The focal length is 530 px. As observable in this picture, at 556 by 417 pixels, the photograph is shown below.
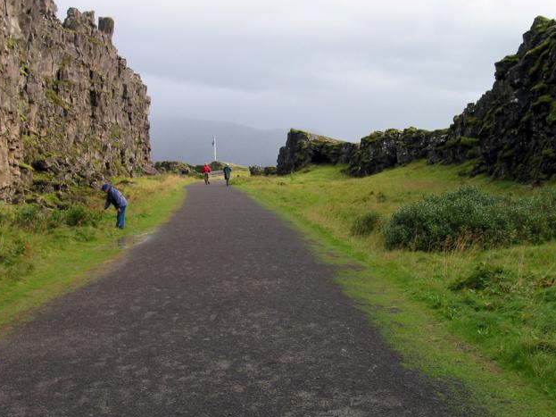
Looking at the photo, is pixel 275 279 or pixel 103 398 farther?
pixel 275 279

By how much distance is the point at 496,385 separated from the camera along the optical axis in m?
6.77

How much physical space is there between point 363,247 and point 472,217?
11.7 ft

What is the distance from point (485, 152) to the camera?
3831cm

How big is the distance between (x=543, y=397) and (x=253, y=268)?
27.3 ft

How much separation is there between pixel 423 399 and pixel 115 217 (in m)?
19.1

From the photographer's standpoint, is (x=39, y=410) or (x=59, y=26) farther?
(x=59, y=26)

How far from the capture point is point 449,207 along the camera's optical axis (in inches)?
703

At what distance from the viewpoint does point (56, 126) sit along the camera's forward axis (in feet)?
166

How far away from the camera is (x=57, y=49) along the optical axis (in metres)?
54.1

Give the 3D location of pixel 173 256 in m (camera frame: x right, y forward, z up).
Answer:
(-3.09, 15.58, -1.42)

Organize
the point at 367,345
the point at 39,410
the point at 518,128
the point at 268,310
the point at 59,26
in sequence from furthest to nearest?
the point at 59,26 > the point at 518,128 > the point at 268,310 > the point at 367,345 > the point at 39,410

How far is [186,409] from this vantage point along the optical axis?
19.5 ft

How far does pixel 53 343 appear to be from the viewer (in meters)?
8.21

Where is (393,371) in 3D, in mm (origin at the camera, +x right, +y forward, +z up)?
(1545, 7147, -2188)

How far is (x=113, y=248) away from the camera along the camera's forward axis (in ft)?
55.6

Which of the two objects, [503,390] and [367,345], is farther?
[367,345]

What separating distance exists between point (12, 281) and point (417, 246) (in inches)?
439

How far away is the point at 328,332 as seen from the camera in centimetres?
873

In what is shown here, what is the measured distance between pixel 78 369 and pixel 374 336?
4.50 m

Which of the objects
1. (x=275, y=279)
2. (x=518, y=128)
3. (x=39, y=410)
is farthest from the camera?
(x=518, y=128)

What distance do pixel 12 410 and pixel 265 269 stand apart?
821 centimetres

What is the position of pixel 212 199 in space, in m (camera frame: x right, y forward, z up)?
(-4.50, 36.30, 0.63)
